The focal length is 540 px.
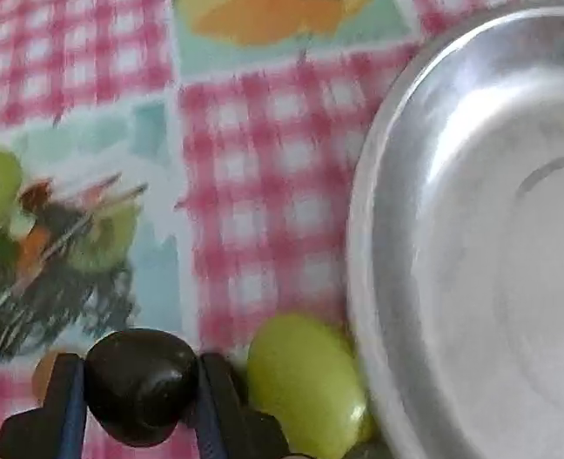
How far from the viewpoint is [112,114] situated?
240 millimetres

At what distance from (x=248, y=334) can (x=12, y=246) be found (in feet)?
0.38

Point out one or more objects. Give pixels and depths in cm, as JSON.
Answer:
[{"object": "dark round fruit", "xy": [143, 386], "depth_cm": 10.6}, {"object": "shiny metal bowl", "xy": [398, 123], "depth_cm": 18.9}]

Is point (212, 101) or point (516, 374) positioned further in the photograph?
point (212, 101)

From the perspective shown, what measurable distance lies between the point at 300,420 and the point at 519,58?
0.17 m

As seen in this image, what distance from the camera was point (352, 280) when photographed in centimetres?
16.7

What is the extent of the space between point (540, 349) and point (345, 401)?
0.09 meters

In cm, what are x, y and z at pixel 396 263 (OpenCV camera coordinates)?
(4.1, 1.2, 18.7)

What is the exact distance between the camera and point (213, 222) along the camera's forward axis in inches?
8.42

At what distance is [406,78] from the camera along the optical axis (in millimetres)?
193

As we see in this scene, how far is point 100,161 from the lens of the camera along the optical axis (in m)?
0.23

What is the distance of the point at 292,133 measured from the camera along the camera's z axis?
227 millimetres

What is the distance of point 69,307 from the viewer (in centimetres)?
20.4

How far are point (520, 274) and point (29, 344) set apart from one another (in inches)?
7.92

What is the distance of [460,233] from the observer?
7.97 inches

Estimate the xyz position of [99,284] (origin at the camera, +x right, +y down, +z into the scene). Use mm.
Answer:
(-74, 23, 208)

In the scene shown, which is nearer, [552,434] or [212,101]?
[552,434]

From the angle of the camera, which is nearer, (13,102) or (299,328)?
(299,328)
